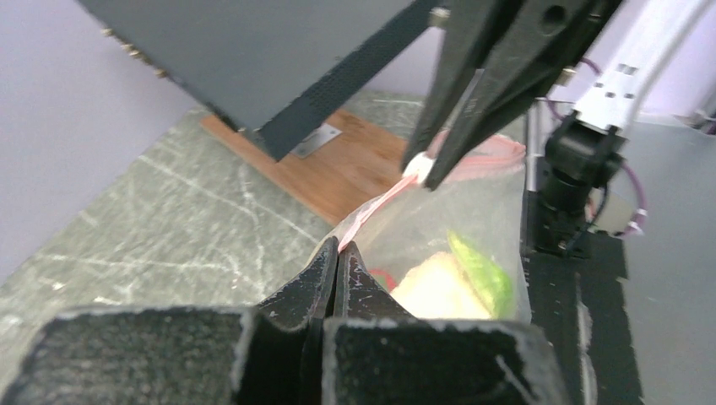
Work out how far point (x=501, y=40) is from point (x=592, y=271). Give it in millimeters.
429 millimeters
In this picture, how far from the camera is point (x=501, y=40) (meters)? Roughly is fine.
0.15 meters
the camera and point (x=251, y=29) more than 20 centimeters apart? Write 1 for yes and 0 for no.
1
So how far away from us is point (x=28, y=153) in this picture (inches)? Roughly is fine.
21 inches
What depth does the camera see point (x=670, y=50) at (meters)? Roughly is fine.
0.38 meters
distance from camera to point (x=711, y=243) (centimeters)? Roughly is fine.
48 centimeters
